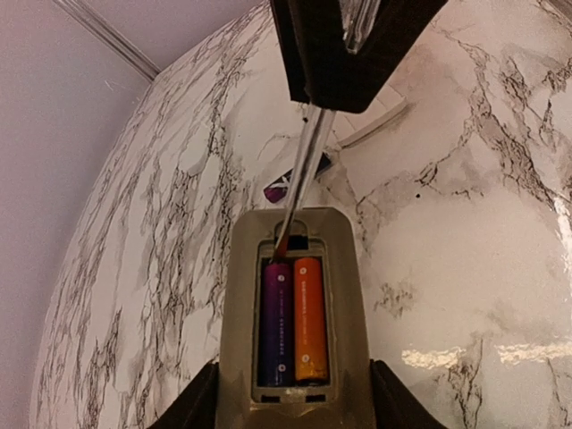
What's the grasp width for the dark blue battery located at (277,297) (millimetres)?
10 millimetres
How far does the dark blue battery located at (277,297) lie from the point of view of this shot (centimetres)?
10 centimetres
